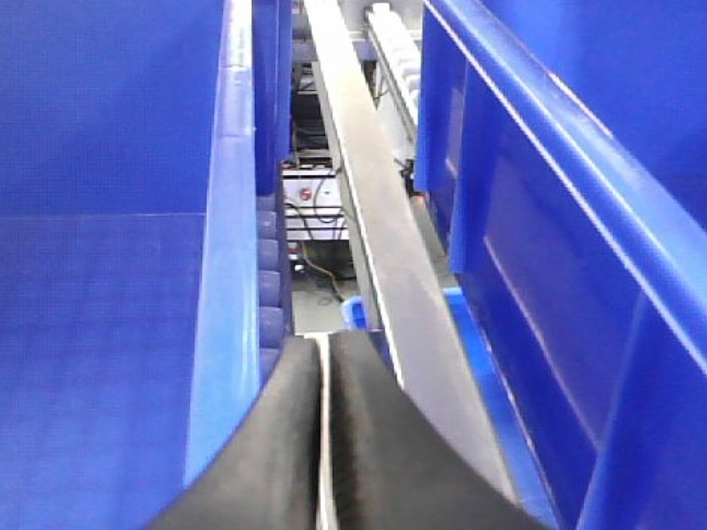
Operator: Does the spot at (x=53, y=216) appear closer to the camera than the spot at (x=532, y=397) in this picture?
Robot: no
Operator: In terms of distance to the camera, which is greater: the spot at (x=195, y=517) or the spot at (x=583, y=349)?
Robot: The spot at (x=583, y=349), I'd say.
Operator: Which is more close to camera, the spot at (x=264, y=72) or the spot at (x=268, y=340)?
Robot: The spot at (x=268, y=340), it seems.
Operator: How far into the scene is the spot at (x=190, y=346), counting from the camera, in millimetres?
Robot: Roughly 392 millimetres.
